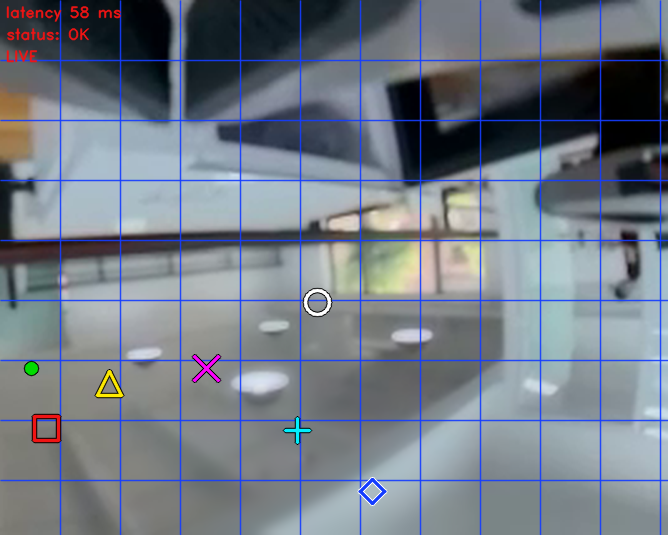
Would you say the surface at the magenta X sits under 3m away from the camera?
No.
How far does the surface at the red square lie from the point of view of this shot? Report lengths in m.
3.77
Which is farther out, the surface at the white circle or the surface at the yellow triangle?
surface at the white circle
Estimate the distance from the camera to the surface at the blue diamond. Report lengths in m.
1.85
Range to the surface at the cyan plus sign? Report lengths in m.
4.45
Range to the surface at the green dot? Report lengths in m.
3.69
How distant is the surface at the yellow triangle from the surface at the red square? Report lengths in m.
1.12
